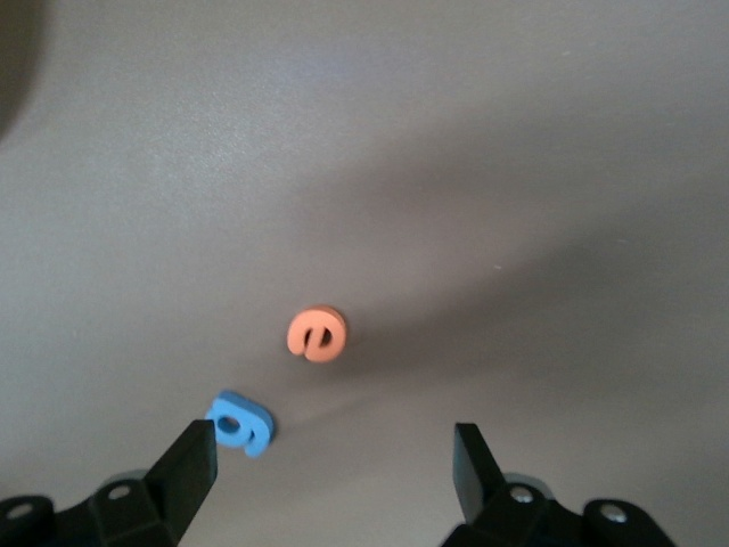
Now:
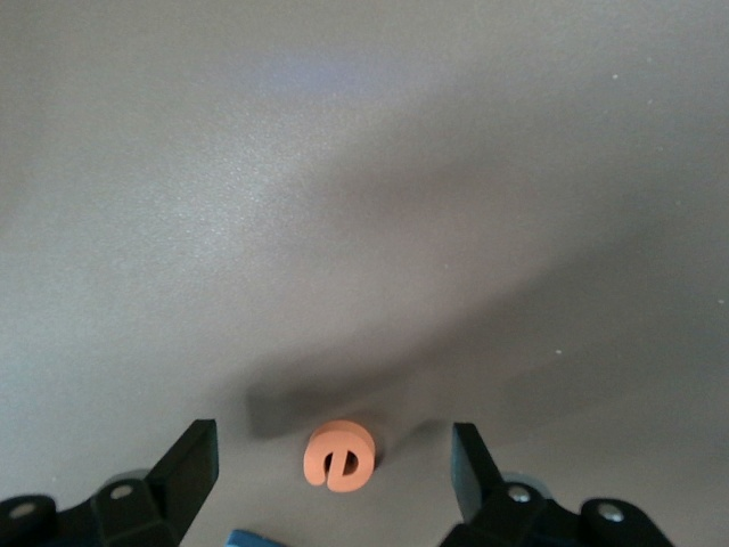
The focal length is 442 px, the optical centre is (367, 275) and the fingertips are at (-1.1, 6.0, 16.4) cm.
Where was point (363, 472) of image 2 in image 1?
[336, 346]
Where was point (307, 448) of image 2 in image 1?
[291, 323]
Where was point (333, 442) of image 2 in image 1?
[313, 320]
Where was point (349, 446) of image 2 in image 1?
[325, 324]
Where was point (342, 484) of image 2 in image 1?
[318, 355]
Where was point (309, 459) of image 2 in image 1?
[292, 332]
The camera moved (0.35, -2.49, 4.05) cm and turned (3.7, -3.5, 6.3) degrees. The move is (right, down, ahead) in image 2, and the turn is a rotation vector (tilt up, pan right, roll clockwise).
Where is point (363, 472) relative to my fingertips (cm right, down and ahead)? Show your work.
Match in image 1: (336, 346)
Lens distortion: small
With the camera's turn undone = (336, 346) rotated by (-3.7, 3.5, -6.3) degrees = (372, 377)
Disparity in y = 377 - 472 = -95 px
Pixels from centre = 377 - 275 = 102 px
Depth = (focal length * move down - pixels from centre * move ahead) / disparity = (442 * (-2.49) - 102 * 4.05) / (-95) = (-1100.58 - 413.1) / (-95) = -1513.68 / (-95) = 15.9 cm
Right of the camera = (x - centre x) * depth / focal length = (363 - 367) * 15.9 / 442 = -0.1 cm
Down from the camera = (y - centre y) * depth / focal length = (472 - 275) * 15.9 / 442 = 7.1 cm
From the fingertips = (right, down, depth) - fingertips = (-0.1, 7.1, 15.9) - (-1.1, 6.0, 16.4) = (1.0, 1.1, -0.5) cm
If I closed now, would that point be between the fingertips? maybe
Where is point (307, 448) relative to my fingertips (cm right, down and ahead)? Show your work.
Match in image 1: (291, 323)
Lens distortion: small
With the camera's turn undone = (291, 323) rotated by (-3.7, 3.5, -6.3) degrees = (325, 358)
Disparity in y = 358 - 448 = -90 px
Pixels from centre = 358 - 275 = 83 px
Depth = (focal length * move down - pixels from centre * move ahead) / disparity = (442 * (-2.49) - 83 * 4.05) / (-90) = (-1100.58 - 336.15) / (-90) = -1436.73 / (-90) = 16.0 cm
Right of the camera = (x - centre x) * depth / focal length = (307 - 367) * 16.0 / 442 = -2.2 cm
Down from the camera = (y - centre y) * depth / focal length = (448 - 275) * 16.0 / 442 = 6.3 cm
From the fingertips = (right, down, depth) - fingertips = (-2.2, 6.3, 16.0) - (-1.1, 6.0, 16.4) = (-1.1, 0.3, -0.4) cm
If I closed now, would that point be between the fingertips? yes
